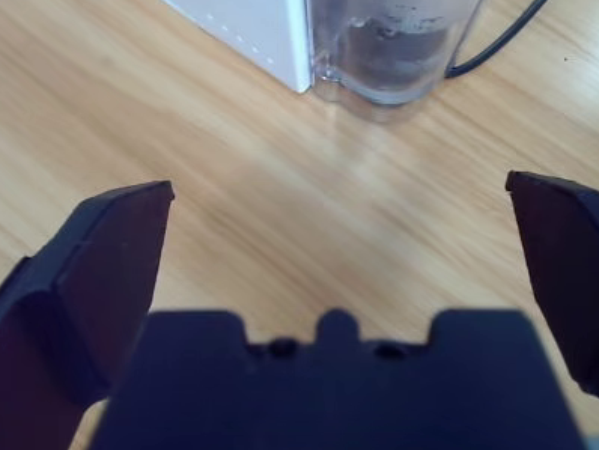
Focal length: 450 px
<question>From where this photo was taken, how far away is pixel (384, 316)?
A. 25 centimeters
B. 47 centimeters</question>
<answer>A.</answer>
<question>Which of pixel (480, 173) and pixel (453, 5) is at the greater distance from the camera?
A. pixel (480, 173)
B. pixel (453, 5)</question>
<answer>A.</answer>
<question>Any idea how far pixel (548, 146) is from pixel (36, 238)?
A. 20 centimeters
B. 31 centimeters</question>
<answer>B.</answer>
